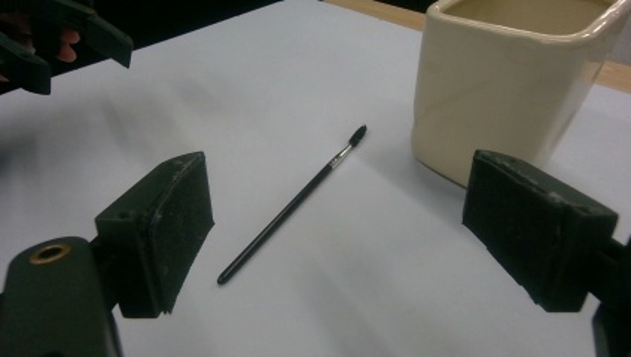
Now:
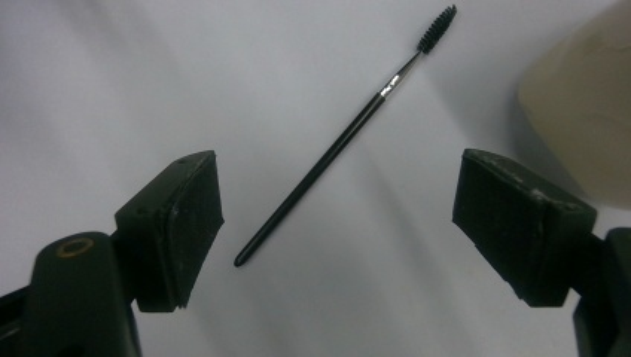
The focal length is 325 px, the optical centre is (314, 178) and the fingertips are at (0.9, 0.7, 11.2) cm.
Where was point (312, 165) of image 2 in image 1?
[283, 206]
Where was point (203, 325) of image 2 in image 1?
[182, 340]
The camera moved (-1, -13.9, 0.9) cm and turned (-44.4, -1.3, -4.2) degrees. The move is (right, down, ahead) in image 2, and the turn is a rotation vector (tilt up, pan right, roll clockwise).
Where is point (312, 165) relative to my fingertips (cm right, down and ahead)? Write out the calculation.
Same point in image 1: (283, 206)
Lens distortion: small
Corrected for the turn = (283, 206) rotated by (44.4, 1.3, 4.2) degrees = (292, -92)
Parallax in y = -92 - 165 = -257 px
Pixels from centre = -92 - 178 = -270 px
Depth = (focal length · move down - pixels from centre · move ahead) / parallax = (325 · (-13.9) - (-270) · 0.9) / (-257) = (-4517.5 - (-243)) / (-257) = -4274.5 / (-257) = 16.6 cm
Right of the camera = (x - centre x) · depth / focal length = (312 - 314) · 16.6 / 325 = -0.1 cm
Down from the camera = (y - centre y) · depth / focal length = (165 - 178) · 16.6 / 325 = -0.7 cm
From the fingertips = (right, down, depth) - fingertips = (-0.1, -0.7, 16.6) - (0.9, 0.7, 11.2) = (-1.0, -1.4, 5.4) cm
Between the fingers? no
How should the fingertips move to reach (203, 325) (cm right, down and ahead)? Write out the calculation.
Same point in image 1: (182, 340)
Lens distortion: small
Corrected for the turn = (182, 340) rotated by (44.4, 1.3, 4.2) degrees = (196, 64)
Parallax in y = 64 - 325 = -261 px
Pixels from centre = 64 - 178 = -114 px
Depth = (focal length · move down - pixels from centre · move ahead) / parallax = (325 · (-13.9) - (-114) · 0.9) / (-261) = (-4517.5 - (-102.6)) / (-261) = -4414.9 / (-261) = 16.9 cm
Right of the camera = (x - centre x) · depth / focal length = (203 - 314) · 16.9 / 325 = -5.8 cm
Down from the camera = (y - centre y) · depth / focal length = (325 - 178) · 16.9 / 325 = 7.6 cm
From the fingertips = (right, down, depth) - fingertips = (-5.8, 7.6, 16.9) - (0.9, 0.7, 11.2) = (-6.7, 6.9, 5.7) cm
Between the fingers? no
